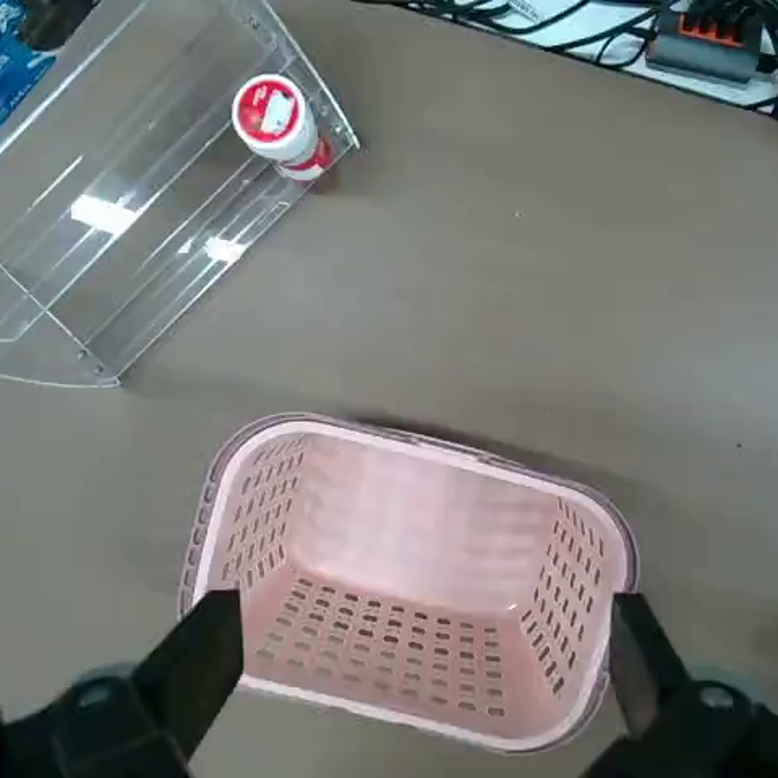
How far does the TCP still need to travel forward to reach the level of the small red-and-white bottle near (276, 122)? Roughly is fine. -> 32cm
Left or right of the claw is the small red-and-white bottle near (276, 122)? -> left
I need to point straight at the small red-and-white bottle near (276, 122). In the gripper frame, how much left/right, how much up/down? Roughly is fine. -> left by 13cm, up by 21cm
